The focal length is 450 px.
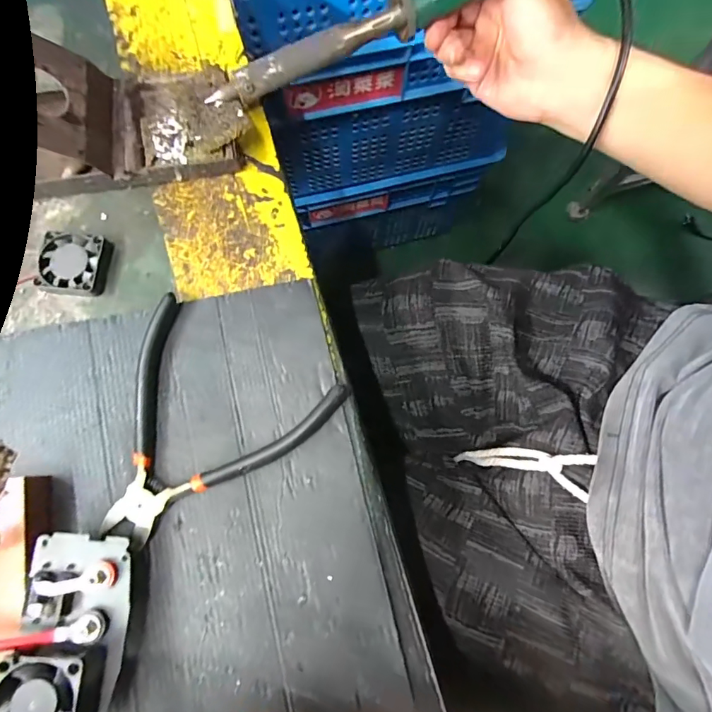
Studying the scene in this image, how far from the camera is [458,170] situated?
2.683 feet

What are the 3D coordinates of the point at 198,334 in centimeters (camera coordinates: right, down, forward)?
(-10.2, -1.4, 29.4)

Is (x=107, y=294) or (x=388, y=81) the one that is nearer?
(x=107, y=294)

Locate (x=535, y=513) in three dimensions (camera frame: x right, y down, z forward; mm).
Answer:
(135, 119, 342)

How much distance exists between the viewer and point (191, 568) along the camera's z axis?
264 millimetres

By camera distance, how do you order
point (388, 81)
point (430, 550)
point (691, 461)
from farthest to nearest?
point (388, 81), point (430, 550), point (691, 461)

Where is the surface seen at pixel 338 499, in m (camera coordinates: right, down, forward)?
(-0.010, 0.086, 0.273)

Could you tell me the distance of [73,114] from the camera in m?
0.272

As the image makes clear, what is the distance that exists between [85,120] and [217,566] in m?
0.278

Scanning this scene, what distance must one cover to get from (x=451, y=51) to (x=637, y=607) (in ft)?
1.320

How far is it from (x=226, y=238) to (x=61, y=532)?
20.2 cm

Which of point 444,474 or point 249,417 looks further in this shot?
point 444,474

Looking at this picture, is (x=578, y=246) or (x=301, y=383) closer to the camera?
(x=301, y=383)

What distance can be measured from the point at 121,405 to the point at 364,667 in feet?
0.692

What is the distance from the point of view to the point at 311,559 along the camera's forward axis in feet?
0.874

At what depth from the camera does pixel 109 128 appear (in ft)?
0.949

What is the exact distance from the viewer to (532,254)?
1.132 m

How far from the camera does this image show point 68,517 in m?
0.265

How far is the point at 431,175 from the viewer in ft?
2.658

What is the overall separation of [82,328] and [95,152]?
110 millimetres

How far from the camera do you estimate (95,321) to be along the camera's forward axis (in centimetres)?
29.8

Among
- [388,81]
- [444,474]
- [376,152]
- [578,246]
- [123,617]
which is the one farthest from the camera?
[578,246]

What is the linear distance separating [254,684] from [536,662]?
8.04 inches
